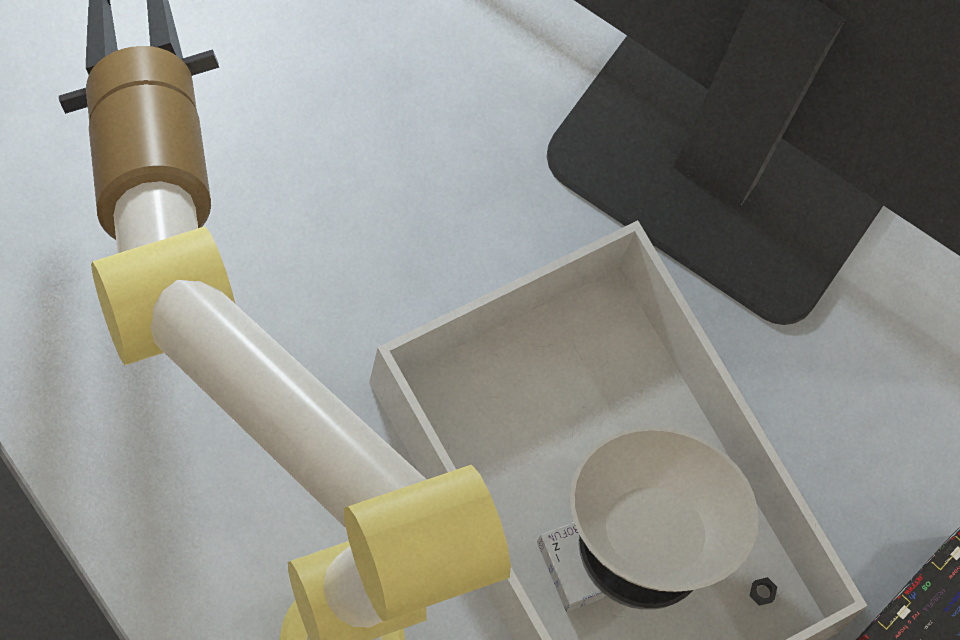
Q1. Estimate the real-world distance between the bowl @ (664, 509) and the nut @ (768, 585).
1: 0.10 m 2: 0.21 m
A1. 1

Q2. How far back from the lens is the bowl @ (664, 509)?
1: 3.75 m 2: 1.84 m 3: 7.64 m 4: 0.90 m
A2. 2

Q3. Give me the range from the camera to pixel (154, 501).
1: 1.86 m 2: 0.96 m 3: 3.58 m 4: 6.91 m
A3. 1

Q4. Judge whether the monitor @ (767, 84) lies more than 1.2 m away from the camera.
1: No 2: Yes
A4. 2

